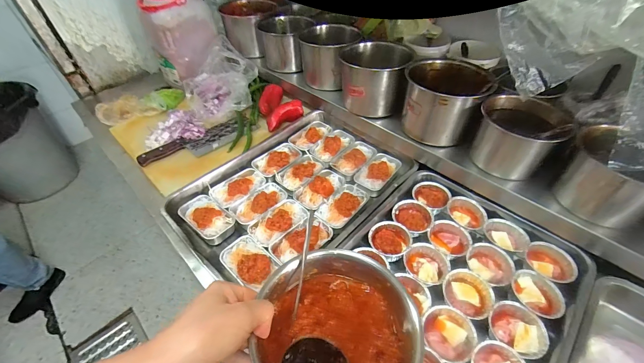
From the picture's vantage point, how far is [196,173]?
70.7 centimetres

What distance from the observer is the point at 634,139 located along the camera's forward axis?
30.1cm

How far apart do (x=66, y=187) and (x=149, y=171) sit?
1.47 metres

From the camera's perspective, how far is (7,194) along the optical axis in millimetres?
1448

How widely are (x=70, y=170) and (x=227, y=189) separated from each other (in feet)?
5.48

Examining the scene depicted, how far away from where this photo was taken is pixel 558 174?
0.52 metres

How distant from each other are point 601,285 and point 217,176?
2.389ft

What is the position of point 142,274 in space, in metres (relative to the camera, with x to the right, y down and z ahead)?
(-0.861, 0.447, 1.393)

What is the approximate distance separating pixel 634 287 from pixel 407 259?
33.8 centimetres

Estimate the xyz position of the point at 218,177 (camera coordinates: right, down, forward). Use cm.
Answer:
(-23.6, -0.9, 66.2)

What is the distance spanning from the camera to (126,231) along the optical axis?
152.3 cm

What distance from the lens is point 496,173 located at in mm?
593

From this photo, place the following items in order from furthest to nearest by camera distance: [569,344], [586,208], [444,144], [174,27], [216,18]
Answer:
[216,18] > [174,27] > [444,144] > [586,208] > [569,344]

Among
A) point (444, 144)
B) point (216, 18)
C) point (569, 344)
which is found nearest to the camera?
point (569, 344)

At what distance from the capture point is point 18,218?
1.49 m

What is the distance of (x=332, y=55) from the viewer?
30.11 inches

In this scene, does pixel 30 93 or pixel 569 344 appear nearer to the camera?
pixel 569 344

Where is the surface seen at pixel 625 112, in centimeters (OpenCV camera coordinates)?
(32.4, -7.3, 31.0)

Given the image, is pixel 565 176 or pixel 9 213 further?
pixel 9 213

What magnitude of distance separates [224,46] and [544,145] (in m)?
0.87

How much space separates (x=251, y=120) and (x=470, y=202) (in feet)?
1.95

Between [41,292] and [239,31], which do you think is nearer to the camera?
[239,31]

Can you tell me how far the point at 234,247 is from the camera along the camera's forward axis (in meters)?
0.54
